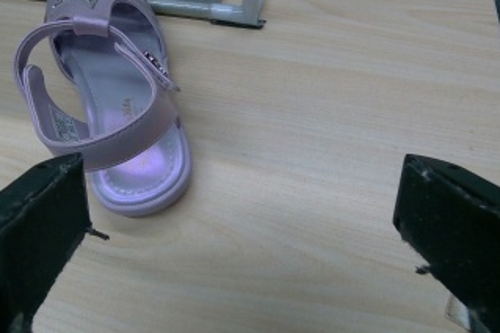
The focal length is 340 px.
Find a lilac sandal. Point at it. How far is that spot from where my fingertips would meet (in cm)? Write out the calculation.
Where the fingertips would meet: at (238, 165), depth ≈ 11.2 cm
Lilac sandal: at (102, 30), depth ≈ 15.9 cm
Ahead = object depth − fingertip depth = 15.9 − 11.2 = 4.7 cm
Right of the fingertips ≈ -6.0 cm
Down from the fingertips ≈ -6.0 cm
Distance = √(ahead² + right² + down²) = √(4.7² + (-6.0)² + (-6.0)²) = 9.7 cm
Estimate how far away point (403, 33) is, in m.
0.233
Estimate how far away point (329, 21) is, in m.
0.244
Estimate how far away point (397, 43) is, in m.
0.229
